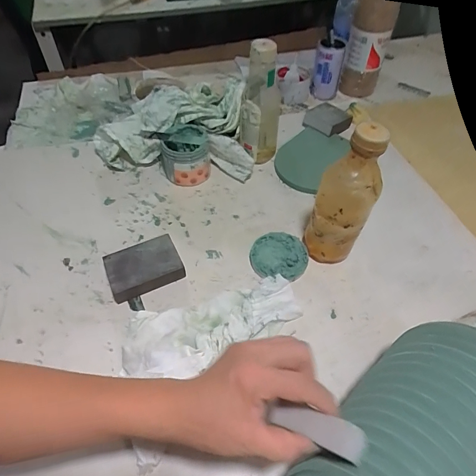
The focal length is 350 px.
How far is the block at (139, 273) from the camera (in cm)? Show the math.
Edges: (108, 282), (179, 256)
True size ~ 10.6 cm
Size in the image = sqrt((179 - 108)**2 + (282 - 256)**2) = 76 px
Depth = focal length * true size / size in the image = 350 * 10.6 / 76 = 48.8 cm
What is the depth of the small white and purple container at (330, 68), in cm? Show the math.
Edges: (333, 36), (322, 100)
True size ~ 14.7 cm
Size in the image = sqrt((333 - 322)**2 + (100 - 36)**2) = 65 px
Depth = focal length * true size / size in the image = 350 * 14.7 / 65 = 79.2 cm
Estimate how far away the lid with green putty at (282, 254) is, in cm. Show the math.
Edges: (249, 257), (308, 257)
True size ~ 8.7 cm
Size in the image = 308 - 249 = 59 px
Depth = focal length * true size / size in the image = 350 * 8.7 / 59 = 51.6 cm
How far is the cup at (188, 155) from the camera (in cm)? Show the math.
Edges: (186, 124), (185, 186)
True size ~ 10.7 cm
Size in the image = sqrt((186 - 185)**2 + (186 - 124)**2) = 62 px
Depth = focal length * true size / size in the image = 350 * 10.7 / 62 = 60.4 cm
